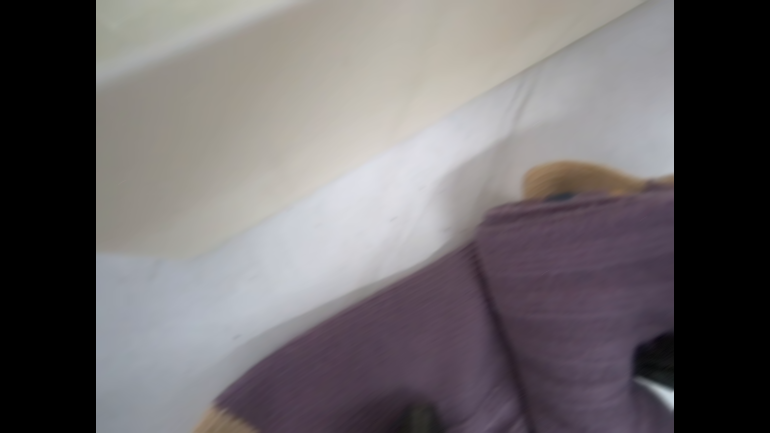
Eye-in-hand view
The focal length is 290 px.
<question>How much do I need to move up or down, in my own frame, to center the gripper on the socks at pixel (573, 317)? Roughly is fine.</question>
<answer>41 millimetres up</answer>
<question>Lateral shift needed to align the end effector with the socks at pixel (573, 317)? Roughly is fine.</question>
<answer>40 millimetres to the right</answer>
